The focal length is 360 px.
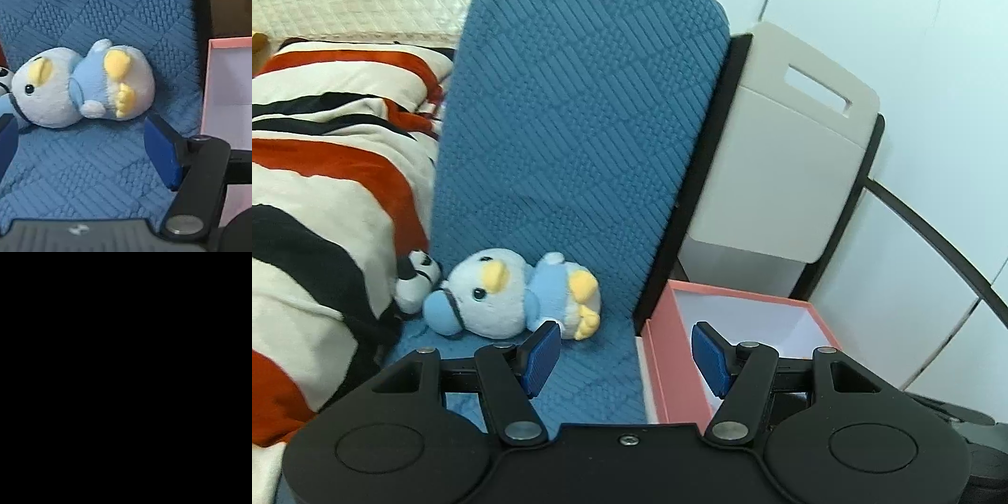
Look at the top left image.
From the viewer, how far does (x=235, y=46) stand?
454 millimetres

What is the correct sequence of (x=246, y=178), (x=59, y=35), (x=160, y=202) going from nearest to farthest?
(x=246, y=178), (x=160, y=202), (x=59, y=35)

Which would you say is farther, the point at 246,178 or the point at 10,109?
the point at 10,109

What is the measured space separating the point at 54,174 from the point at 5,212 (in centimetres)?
8.9

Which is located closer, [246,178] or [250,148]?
[246,178]

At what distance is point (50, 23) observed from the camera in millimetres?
560

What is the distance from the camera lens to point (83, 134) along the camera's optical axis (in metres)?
0.551

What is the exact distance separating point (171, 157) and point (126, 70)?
1.283 feet

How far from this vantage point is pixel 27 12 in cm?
55.4

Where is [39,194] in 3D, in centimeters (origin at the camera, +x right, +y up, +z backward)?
(-11.6, -9.9, -48.2)

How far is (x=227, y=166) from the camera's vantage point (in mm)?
90

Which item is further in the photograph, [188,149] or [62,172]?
[62,172]

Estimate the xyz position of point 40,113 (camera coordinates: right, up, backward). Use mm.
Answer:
(-128, 17, -527)

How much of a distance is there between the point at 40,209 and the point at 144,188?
0.458 feet

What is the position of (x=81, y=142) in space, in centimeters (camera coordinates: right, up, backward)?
(-6.6, -2.5, -54.1)

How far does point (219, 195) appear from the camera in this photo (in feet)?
0.250

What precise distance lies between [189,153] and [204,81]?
0.465m

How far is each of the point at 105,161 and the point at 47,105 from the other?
0.117m

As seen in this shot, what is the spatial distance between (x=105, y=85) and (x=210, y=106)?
15.2cm

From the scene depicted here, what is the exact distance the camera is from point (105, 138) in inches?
21.12

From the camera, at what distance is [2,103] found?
0.553 meters

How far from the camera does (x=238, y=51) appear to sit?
459mm

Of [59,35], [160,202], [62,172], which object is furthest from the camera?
[59,35]
